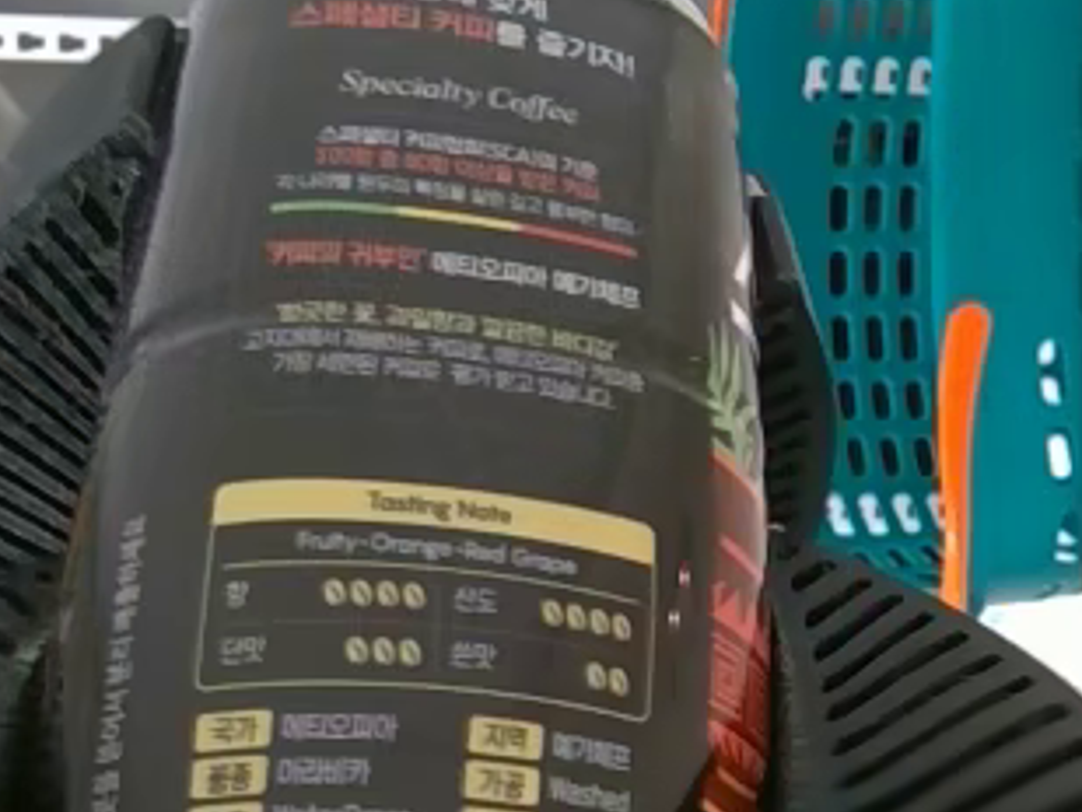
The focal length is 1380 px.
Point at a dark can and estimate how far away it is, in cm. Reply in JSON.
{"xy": [414, 642], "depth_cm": 9.0}
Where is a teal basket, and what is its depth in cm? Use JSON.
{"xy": [866, 113], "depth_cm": 70.6}
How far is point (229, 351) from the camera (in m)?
0.098
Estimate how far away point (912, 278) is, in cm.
70.9
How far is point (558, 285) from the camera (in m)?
0.102
